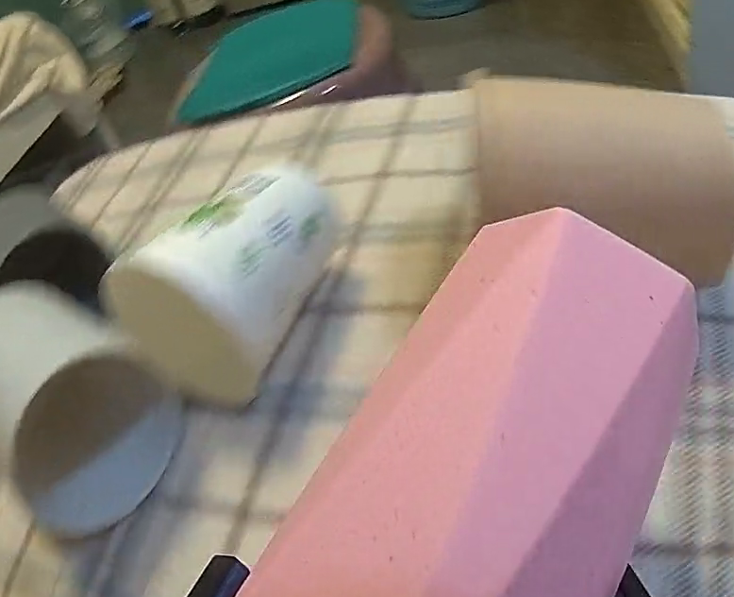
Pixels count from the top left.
Would you say the spot at (75, 132) sits under 260 centimetres away from the camera?
Answer:
yes
Would you say the spot at (498, 253) sits under 7 centimetres away from the camera?
Answer:
no
Would you say the spot at (362, 352) sits under 50 centimetres away from the camera?
Answer:
yes
Would you say the spot at (160, 34) sits under 200 centimetres away from the camera?
Answer:
no
Would you say the spot at (163, 534) sits under 10 centimetres away from the camera?
Answer:
no
Would you say the spot at (206, 529) sits under 40 centimetres away from the camera?
Answer:
yes
Looking at this photo, what's the depth of the spot at (357, 359)?
Answer:
22.2 centimetres
